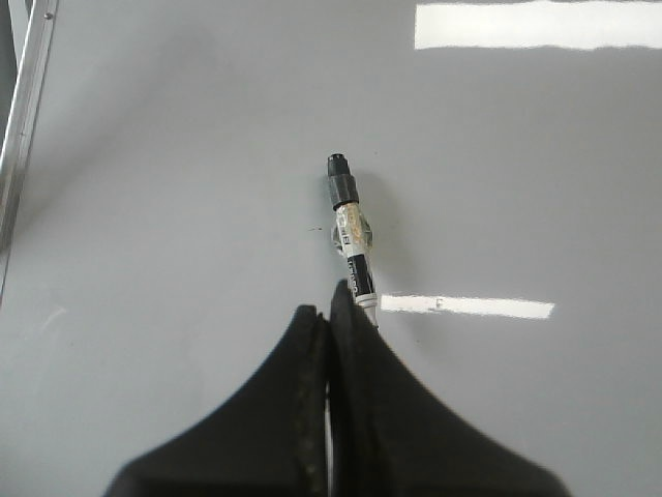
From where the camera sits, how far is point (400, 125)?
0.402m

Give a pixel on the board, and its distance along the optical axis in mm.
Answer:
(156, 207), 391 mm

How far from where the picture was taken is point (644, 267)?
37.1 centimetres

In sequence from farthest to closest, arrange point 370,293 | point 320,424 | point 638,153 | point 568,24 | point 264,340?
point 568,24, point 638,153, point 264,340, point 370,293, point 320,424

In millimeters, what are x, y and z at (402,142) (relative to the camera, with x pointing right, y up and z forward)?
(56, 65, 398)

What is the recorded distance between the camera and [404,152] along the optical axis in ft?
1.300

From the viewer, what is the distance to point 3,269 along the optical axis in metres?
0.381

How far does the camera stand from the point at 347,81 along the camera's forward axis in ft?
1.352

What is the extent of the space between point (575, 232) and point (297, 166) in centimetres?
21.5

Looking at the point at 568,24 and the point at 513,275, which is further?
the point at 568,24

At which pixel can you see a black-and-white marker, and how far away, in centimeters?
(350, 229), 35.6 centimeters

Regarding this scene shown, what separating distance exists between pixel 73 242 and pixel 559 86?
1.298ft

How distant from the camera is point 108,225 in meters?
0.388

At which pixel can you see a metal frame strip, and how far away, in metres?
[26, 115], 0.408 metres

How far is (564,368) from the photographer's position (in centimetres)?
35.7

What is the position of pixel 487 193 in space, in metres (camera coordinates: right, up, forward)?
(0.119, 0.025, 0.387)

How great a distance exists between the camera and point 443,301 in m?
0.369

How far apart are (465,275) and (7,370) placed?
0.336 metres

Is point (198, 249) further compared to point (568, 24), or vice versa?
point (568, 24)

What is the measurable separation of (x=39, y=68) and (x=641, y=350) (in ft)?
1.666
